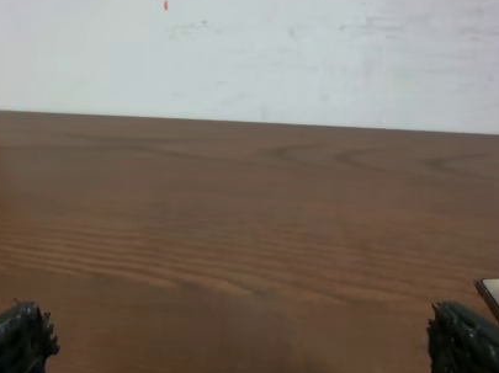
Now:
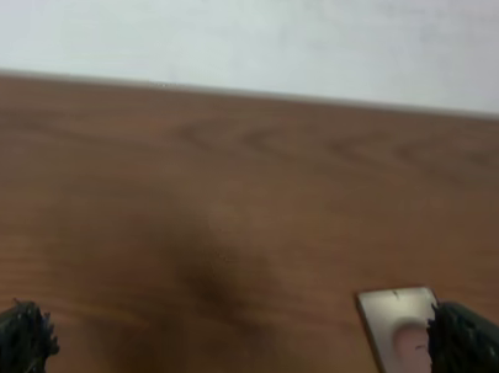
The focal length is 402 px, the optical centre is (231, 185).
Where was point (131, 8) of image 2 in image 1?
[230, 51]
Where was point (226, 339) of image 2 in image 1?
[330, 311]
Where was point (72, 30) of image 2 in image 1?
[179, 74]
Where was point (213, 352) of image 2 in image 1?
[317, 321]
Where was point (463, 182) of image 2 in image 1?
out of view
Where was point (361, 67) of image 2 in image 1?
[450, 93]
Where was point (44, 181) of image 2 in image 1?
[149, 184]
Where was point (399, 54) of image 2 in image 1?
[489, 78]
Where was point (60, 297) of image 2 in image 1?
[160, 266]
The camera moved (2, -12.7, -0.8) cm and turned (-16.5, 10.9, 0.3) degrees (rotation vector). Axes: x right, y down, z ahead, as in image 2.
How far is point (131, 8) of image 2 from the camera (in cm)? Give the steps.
Same point in image 1: (230, 51)
Lens distortion: small
With the camera's turn undone = (230, 51) rotated by (16.5, -10.9, -0.3) degrees = (144, -101)
Disparity in y = -101 - 8 = -109 px
Pixels from centre = -101 - 185 = -286 px
Depth = (focal length * move down - pixels from centre * move ahead) / disparity = (402 * (-12.7) - (-286) * (-0.8)) / (-109) = (-5105.4 - 228.8) / (-109) = -5334.2 / (-109) = 48.9 cm
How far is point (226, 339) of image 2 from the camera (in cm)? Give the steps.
Same point in image 1: (330, 311)
Lens distortion: small
With the camera's turn undone = (330, 311) rotated by (16.5, -10.9, -0.3) degrees = (249, 189)
Disparity in y = 189 - 339 = -150 px
Pixels from centre = 189 - 185 = 4 px
Depth = (focal length * move down - pixels from centre * move ahead) / disparity = (402 * (-12.7) - 4 * (-0.8)) / (-150) = (-5105.4 - (-3.2)) / (-150) = -5102.2 / (-150) = 34.0 cm
